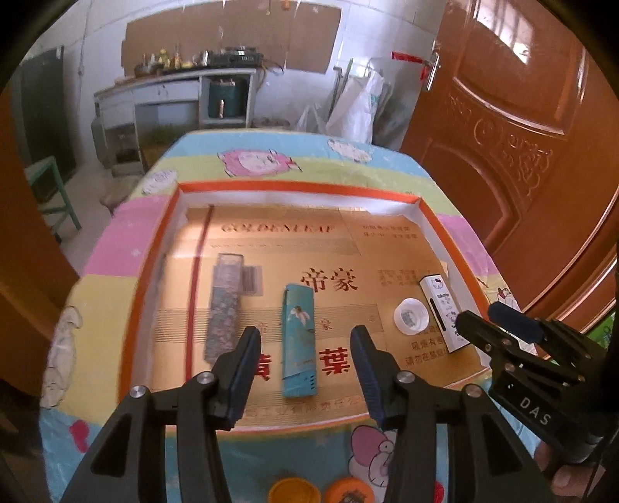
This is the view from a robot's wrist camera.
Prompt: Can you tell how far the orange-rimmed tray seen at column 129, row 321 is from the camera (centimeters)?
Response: Roughly 12.0 cm.

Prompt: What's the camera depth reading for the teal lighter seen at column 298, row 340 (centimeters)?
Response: The teal lighter seen at column 298, row 340 sits about 15.2 cm away.

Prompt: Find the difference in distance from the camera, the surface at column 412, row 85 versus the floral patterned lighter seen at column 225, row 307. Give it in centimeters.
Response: Estimated 86.9 cm.

